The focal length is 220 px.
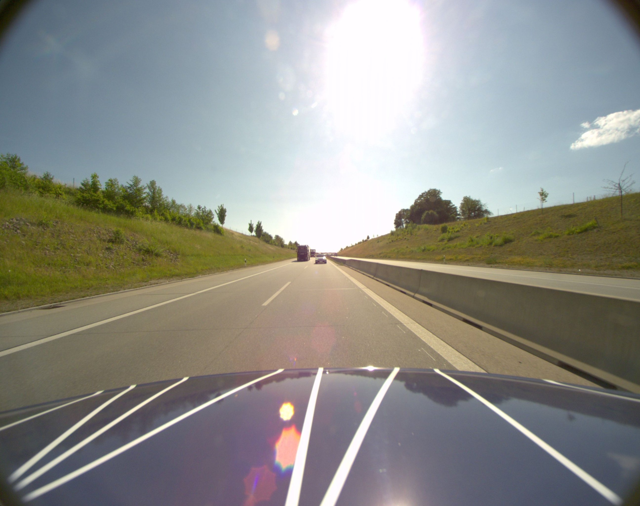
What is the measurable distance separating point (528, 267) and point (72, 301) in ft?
96.4

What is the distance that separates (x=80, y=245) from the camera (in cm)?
1466

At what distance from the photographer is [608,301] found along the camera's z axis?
7402 millimetres

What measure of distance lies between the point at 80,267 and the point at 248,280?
868cm

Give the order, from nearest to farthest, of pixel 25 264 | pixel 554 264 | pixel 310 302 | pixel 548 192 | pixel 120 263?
pixel 310 302
pixel 25 264
pixel 120 263
pixel 554 264
pixel 548 192

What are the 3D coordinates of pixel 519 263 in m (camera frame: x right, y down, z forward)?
(18.45, 0.75, 20.93)

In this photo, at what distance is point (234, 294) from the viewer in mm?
9957

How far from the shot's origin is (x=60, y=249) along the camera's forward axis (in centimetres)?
1315

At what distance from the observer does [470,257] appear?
29194 millimetres

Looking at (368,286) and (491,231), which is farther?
(491,231)

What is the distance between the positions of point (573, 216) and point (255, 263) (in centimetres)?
4185

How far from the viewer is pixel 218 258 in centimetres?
2851

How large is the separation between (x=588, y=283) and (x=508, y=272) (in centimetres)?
579

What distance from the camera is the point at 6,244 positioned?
36.1 ft

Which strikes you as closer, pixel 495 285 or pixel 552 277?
pixel 495 285

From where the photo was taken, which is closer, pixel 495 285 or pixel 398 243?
pixel 495 285

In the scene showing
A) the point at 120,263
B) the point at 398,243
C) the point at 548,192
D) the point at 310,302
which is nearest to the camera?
the point at 310,302

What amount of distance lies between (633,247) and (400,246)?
54250 millimetres

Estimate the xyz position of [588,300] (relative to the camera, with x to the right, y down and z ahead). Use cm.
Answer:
(897, 152, 755)

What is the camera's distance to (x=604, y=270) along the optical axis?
47.5 ft

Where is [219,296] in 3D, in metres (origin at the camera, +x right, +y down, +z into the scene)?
(-4.25, 1.73, 9.44)

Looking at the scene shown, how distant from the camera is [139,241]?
21.1 metres

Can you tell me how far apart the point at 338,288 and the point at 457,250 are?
31.9m
